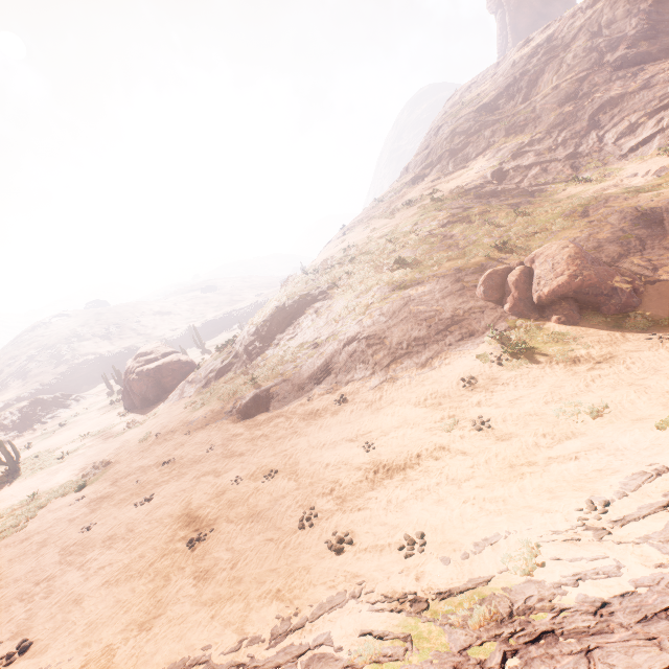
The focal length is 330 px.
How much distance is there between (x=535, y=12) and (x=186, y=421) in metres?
102

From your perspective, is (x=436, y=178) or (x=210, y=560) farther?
(x=436, y=178)

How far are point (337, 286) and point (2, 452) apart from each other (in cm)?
2688

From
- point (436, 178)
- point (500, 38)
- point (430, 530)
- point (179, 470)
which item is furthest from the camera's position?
point (500, 38)

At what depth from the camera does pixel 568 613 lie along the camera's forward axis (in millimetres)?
3979

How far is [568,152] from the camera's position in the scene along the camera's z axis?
85.9ft

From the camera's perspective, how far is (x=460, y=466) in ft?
29.3

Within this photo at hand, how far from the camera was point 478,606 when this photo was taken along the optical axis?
4.54 meters

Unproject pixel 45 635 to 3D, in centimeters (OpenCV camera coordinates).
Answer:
(-730, 759, 845)

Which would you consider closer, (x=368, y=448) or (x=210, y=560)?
(x=210, y=560)

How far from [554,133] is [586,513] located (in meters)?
33.1

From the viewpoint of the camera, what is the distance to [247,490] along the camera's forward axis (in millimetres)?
11539

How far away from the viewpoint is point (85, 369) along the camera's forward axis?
6769 centimetres

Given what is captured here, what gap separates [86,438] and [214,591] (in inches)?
1030

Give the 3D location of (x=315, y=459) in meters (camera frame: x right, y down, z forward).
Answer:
(-0.69, 4.43, 11.87)

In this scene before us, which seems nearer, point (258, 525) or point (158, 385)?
point (258, 525)

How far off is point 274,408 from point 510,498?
12108 millimetres

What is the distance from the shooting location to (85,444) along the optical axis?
25.2 meters

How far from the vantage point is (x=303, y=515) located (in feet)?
30.4

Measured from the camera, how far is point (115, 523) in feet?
41.2

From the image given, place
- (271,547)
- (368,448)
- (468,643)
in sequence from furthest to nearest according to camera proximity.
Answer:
(368,448)
(271,547)
(468,643)

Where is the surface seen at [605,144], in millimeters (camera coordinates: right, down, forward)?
(20045, -14020, 24719)

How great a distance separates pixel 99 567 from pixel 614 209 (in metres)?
26.2
